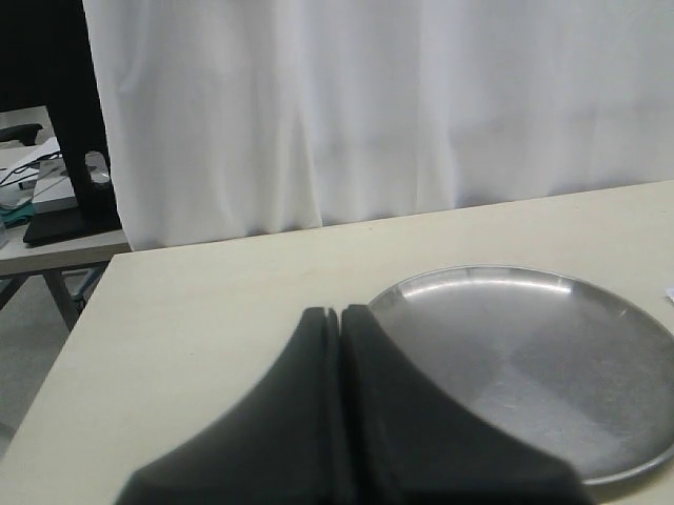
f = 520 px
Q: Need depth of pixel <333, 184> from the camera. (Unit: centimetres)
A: about 67.7 cm
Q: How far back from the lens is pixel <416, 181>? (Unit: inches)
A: about 27.2 in
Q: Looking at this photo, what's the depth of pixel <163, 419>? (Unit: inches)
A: about 15.8 in
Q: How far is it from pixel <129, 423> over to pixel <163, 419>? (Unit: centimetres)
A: about 2.6 cm
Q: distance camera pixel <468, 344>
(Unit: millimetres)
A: about 442 mm
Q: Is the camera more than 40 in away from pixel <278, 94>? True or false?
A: false
